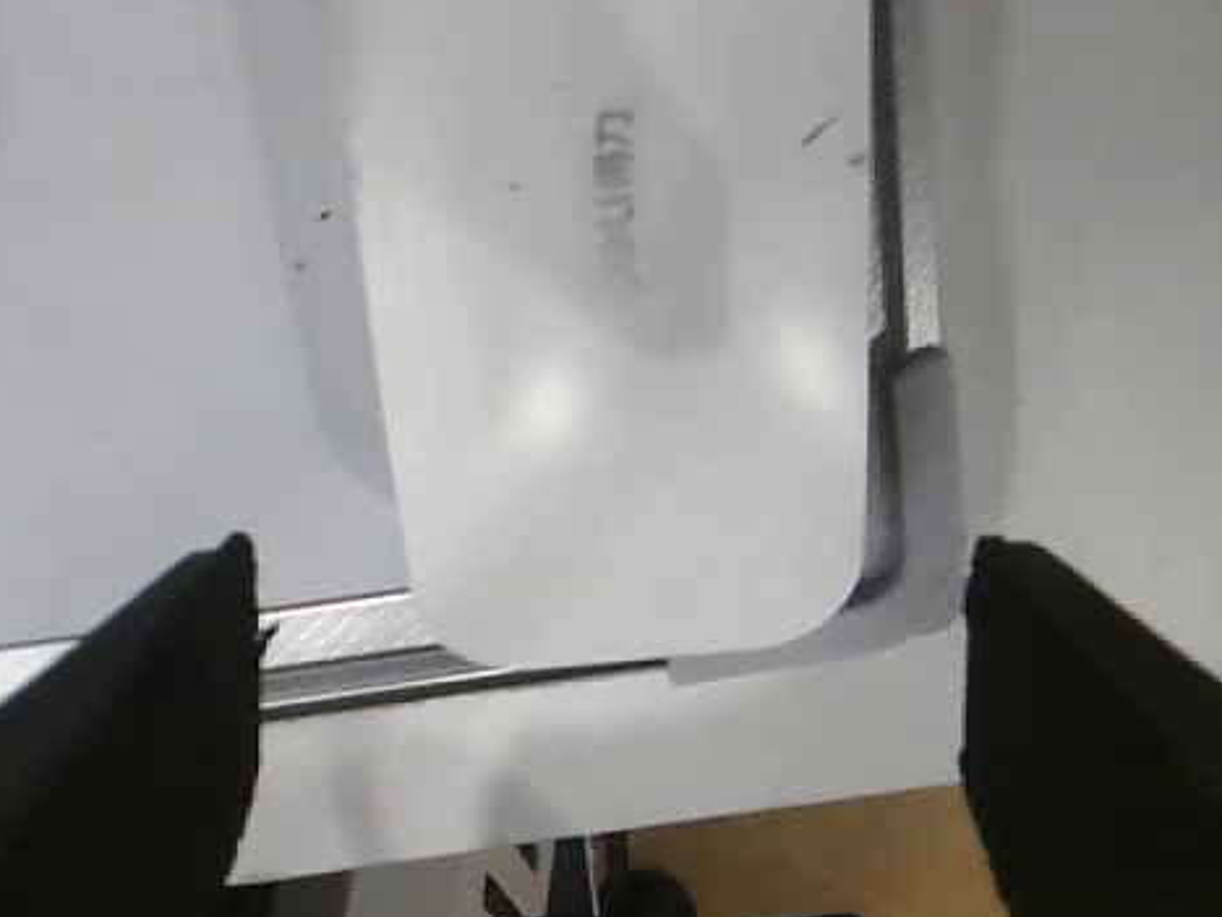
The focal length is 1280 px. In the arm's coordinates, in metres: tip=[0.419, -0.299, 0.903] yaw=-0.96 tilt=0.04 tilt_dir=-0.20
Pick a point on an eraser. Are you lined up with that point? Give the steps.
Eraser: pixel (614, 228)
Where the gripper would land: (590, 439)
Gap right in the image ≈ 0.003 m
Gap up in the image ≈ 0.027 m
Image right, in the arm's axes = (cos(yaw), sin(yaw)) = (cos(-0.96), sin(-0.96)) = (0.574, -0.819)
Image up, in the arm's axes = (-sin(yaw), cos(yaw)) = (0.819, 0.574)
Move = gap right × image right + gap up × image up = 0.003 × (0.574, -0.819) + 0.027 × (0.819, 0.574) = (0.024, 0.013) m
New position = tip + move = (0.419, -0.299) + (0.024, 0.013) = (0.443, -0.286) m
Distance to move = √(0.024² + 0.013²) = 0.027 m
Lined up (within 0.02 m)? 0.027 ≥ 0.02, so no
